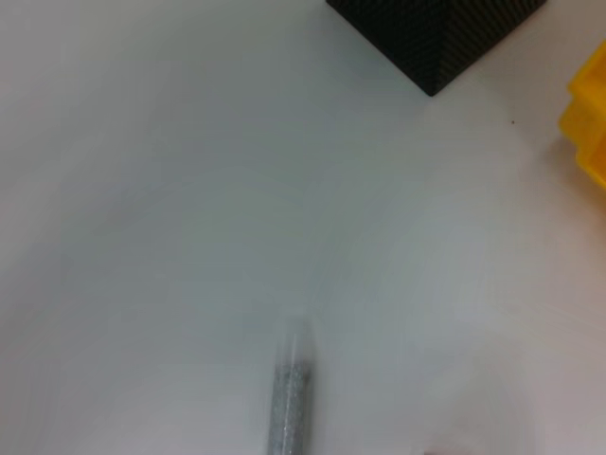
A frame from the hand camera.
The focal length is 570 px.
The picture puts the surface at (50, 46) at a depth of 11 inches.
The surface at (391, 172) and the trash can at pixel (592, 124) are 3 inches apart.
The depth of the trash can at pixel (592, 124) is 7 inches.
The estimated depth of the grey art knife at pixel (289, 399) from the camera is 8 inches.
